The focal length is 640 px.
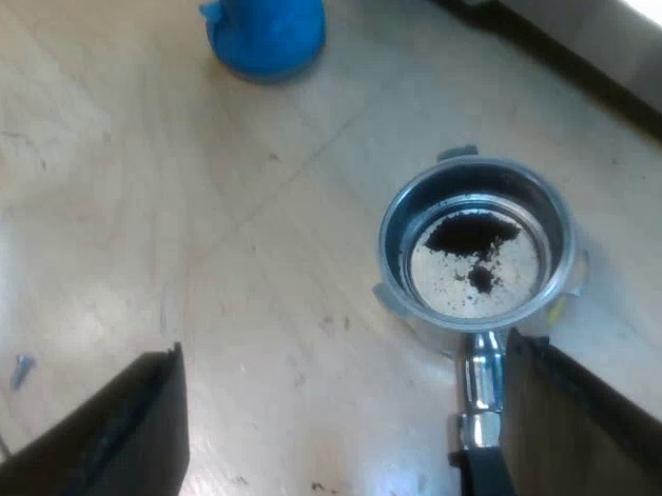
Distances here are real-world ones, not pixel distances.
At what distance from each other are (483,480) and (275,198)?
13.2cm

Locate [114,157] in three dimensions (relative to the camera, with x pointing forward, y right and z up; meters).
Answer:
(0.280, -0.093, 0.039)

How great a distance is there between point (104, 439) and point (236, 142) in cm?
20.4

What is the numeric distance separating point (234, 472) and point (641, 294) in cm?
15.2

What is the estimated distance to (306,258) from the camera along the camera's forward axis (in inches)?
9.72

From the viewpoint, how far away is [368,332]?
0.23 m

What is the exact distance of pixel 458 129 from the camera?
0.844 ft

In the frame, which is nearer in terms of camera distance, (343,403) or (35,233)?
(343,403)

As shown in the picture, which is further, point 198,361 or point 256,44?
point 256,44

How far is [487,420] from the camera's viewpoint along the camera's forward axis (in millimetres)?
197

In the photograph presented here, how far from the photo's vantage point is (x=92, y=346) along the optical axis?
24.8 cm

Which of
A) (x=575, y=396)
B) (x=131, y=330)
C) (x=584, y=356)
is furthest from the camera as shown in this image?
(x=131, y=330)

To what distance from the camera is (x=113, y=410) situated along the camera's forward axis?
88 mm

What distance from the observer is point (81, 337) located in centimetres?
25.0

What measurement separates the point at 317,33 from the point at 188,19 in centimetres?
7.1

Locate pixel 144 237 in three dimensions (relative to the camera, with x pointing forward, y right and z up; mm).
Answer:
(262, -75, 4)

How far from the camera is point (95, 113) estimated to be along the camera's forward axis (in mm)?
292

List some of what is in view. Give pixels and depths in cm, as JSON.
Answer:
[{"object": "machine", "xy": [609, 39], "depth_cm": 21.5}, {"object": "metal holder", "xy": [475, 250], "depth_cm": 21.6}, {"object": "small screw", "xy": [22, 365], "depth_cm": 24.9}]
